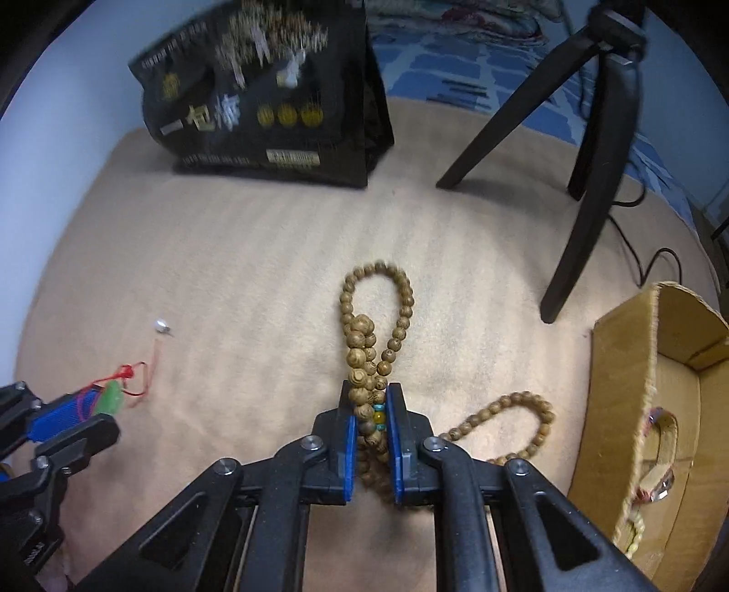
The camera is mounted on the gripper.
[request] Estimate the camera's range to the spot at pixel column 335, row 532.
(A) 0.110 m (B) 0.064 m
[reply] A
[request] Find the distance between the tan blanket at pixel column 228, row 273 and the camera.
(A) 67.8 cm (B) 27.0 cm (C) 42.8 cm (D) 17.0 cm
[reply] D
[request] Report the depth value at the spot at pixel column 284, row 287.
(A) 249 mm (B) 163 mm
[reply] B
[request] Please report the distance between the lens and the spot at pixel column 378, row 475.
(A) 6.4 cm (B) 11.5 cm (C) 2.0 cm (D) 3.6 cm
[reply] B
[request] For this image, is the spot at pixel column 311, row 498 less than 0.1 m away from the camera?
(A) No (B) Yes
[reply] B
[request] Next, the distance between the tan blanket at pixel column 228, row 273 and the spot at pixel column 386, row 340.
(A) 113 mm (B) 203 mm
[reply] A
